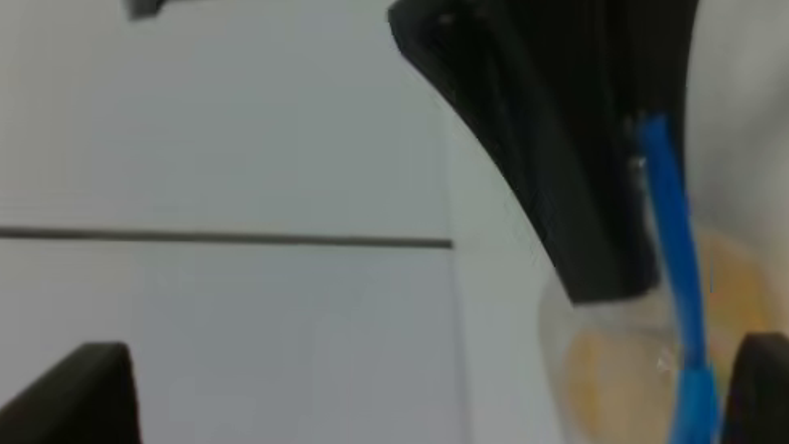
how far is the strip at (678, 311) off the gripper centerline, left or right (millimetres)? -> 58 mm right
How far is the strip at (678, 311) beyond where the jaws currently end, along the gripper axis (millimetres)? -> 89 mm
